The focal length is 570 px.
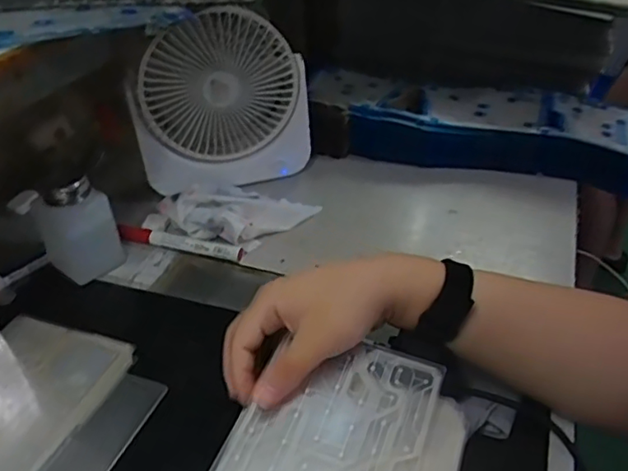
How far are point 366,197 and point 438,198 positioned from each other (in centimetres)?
8.5

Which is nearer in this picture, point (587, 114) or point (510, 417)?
point (510, 417)

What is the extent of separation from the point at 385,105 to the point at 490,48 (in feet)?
0.635

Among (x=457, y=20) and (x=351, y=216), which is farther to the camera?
(x=457, y=20)

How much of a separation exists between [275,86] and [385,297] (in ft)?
1.121

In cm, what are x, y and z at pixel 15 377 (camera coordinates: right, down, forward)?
(-23.6, 11.3, 46.3)

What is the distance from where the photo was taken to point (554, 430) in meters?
0.406

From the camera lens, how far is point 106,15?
0.384 metres

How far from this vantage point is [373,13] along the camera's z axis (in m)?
0.813

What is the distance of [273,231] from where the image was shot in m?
0.612

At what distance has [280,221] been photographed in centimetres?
62.6

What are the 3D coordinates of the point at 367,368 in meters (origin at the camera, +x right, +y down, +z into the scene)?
(0.038, 0.095, 0.404)

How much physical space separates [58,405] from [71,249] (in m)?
0.161

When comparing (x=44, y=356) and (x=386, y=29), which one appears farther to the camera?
(x=386, y=29)

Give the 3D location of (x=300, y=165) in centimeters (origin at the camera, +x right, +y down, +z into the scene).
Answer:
(-1.7, -8.6, 70.8)

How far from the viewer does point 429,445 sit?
363mm

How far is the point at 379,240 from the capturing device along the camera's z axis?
2.011 feet

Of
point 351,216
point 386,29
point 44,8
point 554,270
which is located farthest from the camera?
point 386,29

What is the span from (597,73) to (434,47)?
0.231 m

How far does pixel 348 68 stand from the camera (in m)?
0.852

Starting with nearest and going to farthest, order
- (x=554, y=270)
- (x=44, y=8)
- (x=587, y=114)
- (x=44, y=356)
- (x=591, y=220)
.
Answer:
(x=44, y=8) → (x=44, y=356) → (x=554, y=270) → (x=587, y=114) → (x=591, y=220)

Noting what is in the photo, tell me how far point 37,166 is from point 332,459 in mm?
595

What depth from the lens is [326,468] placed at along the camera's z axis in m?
0.361
